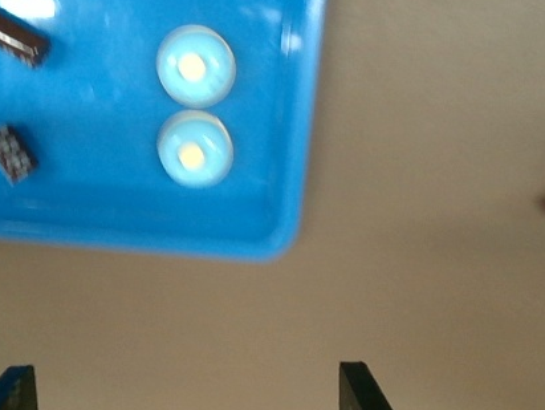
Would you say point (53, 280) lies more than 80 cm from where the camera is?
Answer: No.
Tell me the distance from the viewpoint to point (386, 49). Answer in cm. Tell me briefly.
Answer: Roughly 45 cm.
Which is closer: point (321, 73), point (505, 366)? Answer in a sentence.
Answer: That's point (321, 73).
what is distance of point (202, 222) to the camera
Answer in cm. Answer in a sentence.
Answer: I'd say 47 cm.
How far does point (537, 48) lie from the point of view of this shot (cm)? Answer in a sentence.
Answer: The depth is 45 cm.
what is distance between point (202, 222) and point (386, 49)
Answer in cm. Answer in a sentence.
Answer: I'd say 22 cm.
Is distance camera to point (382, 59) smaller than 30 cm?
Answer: No.
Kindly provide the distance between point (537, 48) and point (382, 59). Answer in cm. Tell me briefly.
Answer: roughly 13 cm
